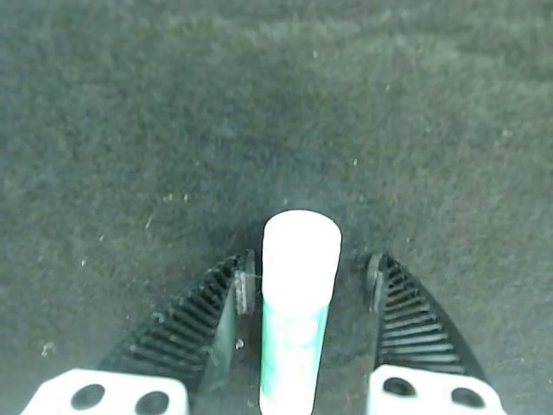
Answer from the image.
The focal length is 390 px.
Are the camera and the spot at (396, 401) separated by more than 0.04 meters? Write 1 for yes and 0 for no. 1
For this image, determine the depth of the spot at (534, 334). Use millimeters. 148 millimeters
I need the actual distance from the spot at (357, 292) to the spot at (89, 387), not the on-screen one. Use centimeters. 8.9 centimeters
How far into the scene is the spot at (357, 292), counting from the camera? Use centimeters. 13.7 centimeters
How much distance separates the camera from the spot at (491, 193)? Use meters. 0.110 meters
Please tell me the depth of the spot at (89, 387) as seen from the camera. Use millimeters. 74 millimeters
